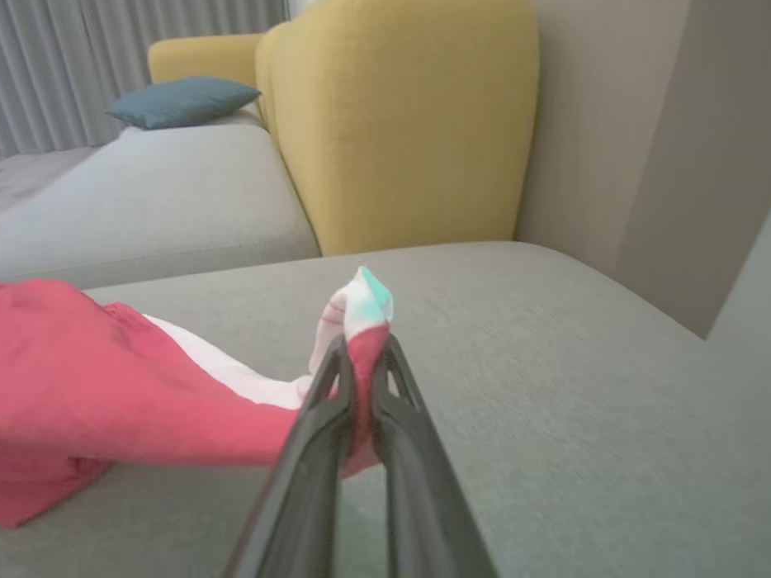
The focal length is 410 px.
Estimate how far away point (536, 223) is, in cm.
62.6
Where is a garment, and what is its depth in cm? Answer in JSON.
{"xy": [40, 385], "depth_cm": 15.7}
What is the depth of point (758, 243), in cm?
55.0
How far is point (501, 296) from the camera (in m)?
0.39
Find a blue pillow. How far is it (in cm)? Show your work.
Pixel: (183, 101)
Edge pixels: (113, 116), (254, 88)
Apparent span = √((254 − 113)² + (116 − 88)²) = 144 px
True span ≈ 56.7 cm
Depth = focal length × true span / apparent span = 410 × 56.7 / 144 = 161.4 cm
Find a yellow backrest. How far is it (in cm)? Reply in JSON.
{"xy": [396, 73], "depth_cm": 48.9}
